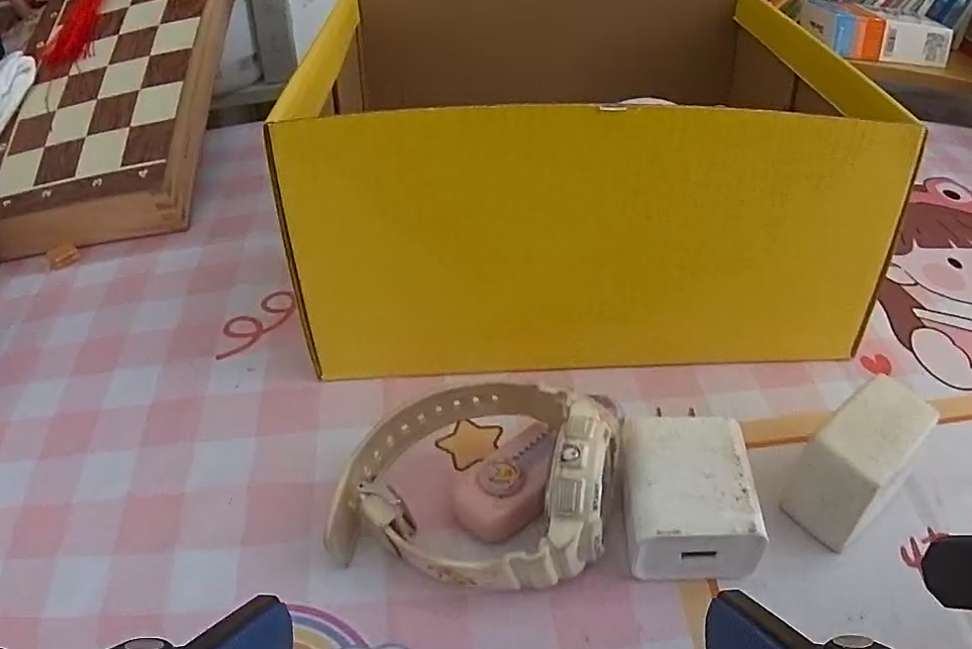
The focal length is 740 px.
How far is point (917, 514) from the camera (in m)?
0.252
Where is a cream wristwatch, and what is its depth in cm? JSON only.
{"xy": [575, 479], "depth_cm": 21.1}
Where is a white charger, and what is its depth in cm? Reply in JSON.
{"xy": [688, 498], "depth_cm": 22.8}
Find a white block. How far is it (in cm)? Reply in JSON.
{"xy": [857, 474], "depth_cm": 21.8}
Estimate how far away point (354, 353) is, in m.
0.293
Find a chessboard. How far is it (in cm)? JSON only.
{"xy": [115, 87], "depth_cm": 37.7}
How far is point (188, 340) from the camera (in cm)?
32.5
